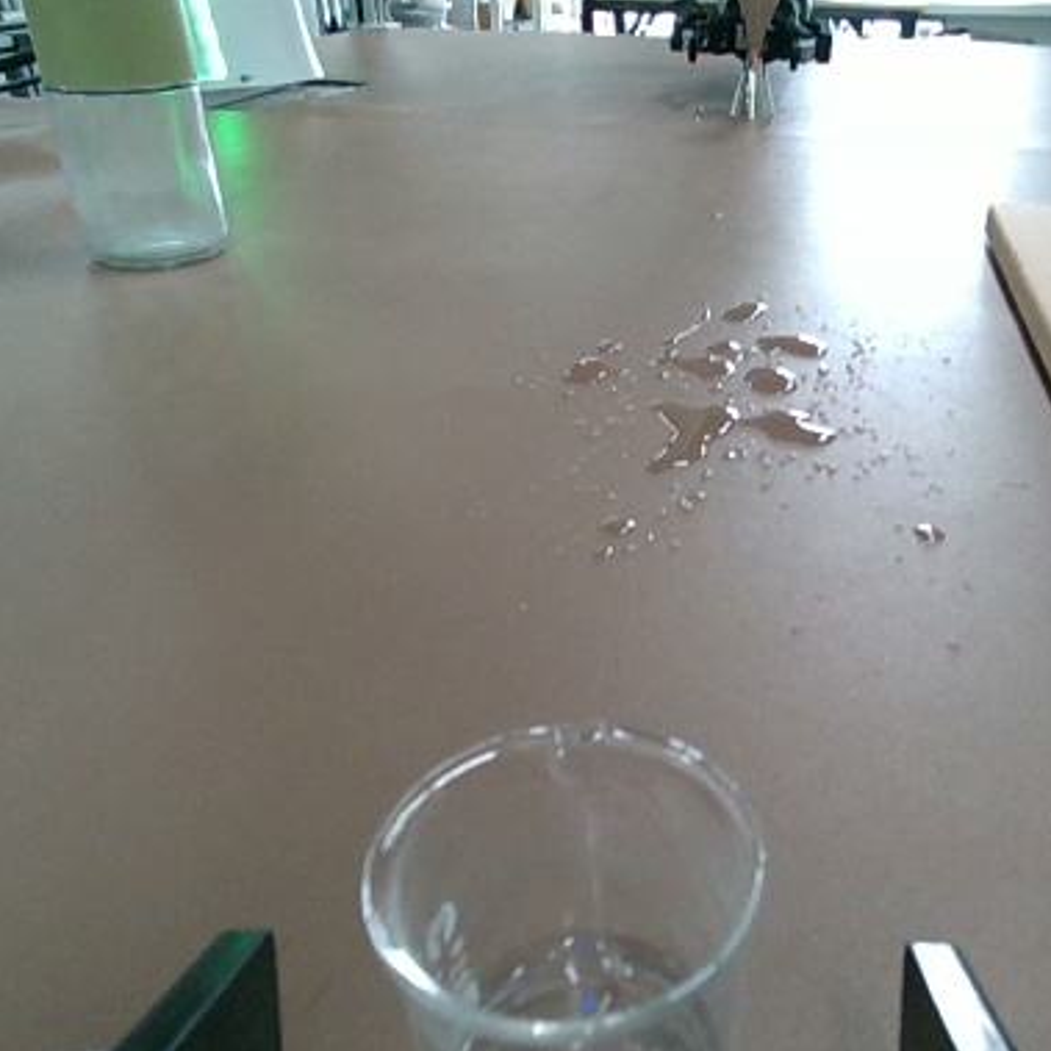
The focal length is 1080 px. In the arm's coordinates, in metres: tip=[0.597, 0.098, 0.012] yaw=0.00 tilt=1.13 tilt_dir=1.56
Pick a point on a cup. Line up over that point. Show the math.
Cup: pixel (561, 888)
Spot straight below the gripper: (603, 1039)
Error right in the picture ≈ -0.008 m
Error up in the picture ≈ 0.024 m
Picture right, in the arm's axes = (cos(yaw), sin(yaw)) = (cos(0.00), sin(0.00)) = (1.000, 0.000)
Picture up, in the arm's axes = (-sin(yaw), cos(yaw)) = (0.000, 1.000)
Move = error right * picture right + error up * picture up = -0.008 * (1.000, 0.000) + 0.024 * (0.000, 1.000) = (-0.008, 0.024) m
New position = tip + move = (0.597, 0.098) + (-0.008, 0.024) = (0.589, 0.122) m
Length of the move = sqrt((-0.008)^2 + 0.024^2) = 0.025 m
Lined up before the move (within 0.02 m)? 0.025 >= 0.02, so no
